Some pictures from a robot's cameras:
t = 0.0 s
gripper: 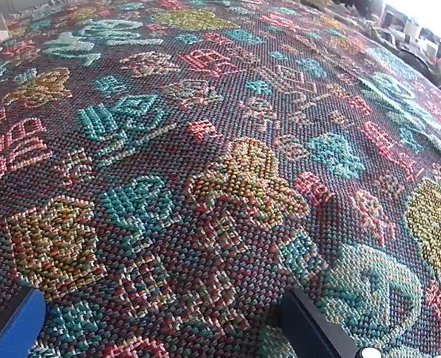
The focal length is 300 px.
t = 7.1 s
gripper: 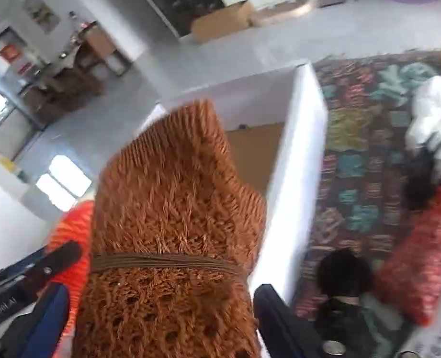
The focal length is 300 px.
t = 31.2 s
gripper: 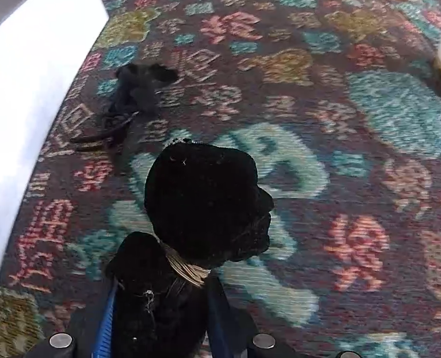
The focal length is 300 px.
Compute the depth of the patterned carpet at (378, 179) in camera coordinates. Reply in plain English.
It's 6.1 inches away.
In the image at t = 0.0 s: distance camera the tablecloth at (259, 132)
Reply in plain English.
About 7.5 inches from the camera.
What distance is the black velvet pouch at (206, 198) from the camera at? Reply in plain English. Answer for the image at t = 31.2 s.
Approximately 4.0 inches.
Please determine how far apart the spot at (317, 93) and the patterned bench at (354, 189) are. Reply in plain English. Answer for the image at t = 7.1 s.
The distance is about 6.6 inches.
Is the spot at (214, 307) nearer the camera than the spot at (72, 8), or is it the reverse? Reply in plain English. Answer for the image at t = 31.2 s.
The spot at (214, 307), it seems.
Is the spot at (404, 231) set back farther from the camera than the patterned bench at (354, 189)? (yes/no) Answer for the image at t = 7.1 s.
no
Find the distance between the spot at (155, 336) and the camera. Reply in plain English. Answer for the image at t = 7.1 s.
That's 3.5 inches.
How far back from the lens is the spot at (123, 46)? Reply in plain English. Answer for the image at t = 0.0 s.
About 10.3 inches.
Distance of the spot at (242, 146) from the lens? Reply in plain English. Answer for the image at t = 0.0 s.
I'd estimate 6.8 inches.
